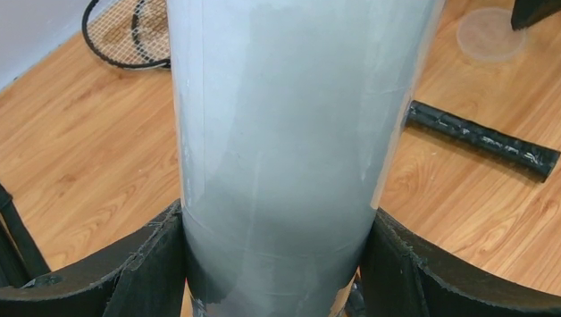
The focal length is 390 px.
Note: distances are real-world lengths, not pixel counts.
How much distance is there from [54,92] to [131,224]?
273 millimetres

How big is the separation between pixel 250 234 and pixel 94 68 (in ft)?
1.82

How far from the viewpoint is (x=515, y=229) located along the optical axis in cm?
32.4

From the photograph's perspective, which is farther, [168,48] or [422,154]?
[168,48]

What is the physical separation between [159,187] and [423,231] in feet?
0.92

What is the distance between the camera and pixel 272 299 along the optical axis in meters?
0.11

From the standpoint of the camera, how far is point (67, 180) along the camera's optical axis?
46.6 cm

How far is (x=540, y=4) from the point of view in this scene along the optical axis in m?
0.33

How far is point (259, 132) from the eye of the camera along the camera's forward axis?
0.08m

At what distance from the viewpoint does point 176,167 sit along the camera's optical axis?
1.437ft

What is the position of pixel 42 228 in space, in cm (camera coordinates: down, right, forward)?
(8.0, -27.5, 44.0)

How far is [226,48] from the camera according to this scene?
7.1 centimetres

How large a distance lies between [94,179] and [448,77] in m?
0.42

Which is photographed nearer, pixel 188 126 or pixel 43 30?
pixel 188 126

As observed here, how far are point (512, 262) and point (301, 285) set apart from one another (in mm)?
282

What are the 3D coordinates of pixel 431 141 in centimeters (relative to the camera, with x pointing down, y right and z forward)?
(-1.7, 14.9, 38.1)

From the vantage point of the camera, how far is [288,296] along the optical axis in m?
0.11

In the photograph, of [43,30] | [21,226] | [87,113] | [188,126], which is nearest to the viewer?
[188,126]

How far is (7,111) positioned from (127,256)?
1.965 feet

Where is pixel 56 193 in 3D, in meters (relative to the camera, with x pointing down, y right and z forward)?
(0.042, -0.269, 0.460)

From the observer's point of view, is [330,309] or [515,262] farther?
[515,262]

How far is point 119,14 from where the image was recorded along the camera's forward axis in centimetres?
58.0

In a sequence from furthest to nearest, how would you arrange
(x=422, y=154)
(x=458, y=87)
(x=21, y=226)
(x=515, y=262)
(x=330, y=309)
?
(x=21, y=226)
(x=458, y=87)
(x=422, y=154)
(x=515, y=262)
(x=330, y=309)
